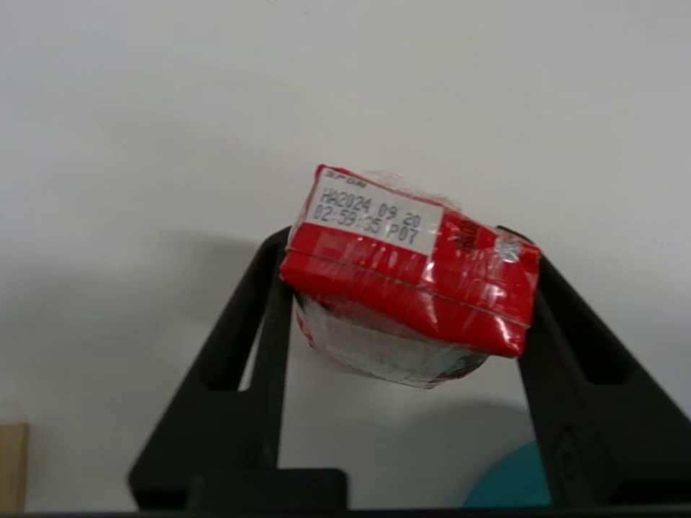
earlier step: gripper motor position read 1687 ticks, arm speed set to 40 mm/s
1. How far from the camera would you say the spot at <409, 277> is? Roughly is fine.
About 8 centimeters
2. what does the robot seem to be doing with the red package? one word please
grasping
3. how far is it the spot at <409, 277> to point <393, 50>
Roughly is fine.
About 16 centimeters
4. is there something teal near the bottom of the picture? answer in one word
yes
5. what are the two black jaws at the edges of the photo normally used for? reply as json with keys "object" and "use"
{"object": "gripper jaws", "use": "grabbing and holding things"}
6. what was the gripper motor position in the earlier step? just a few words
1687 ticks
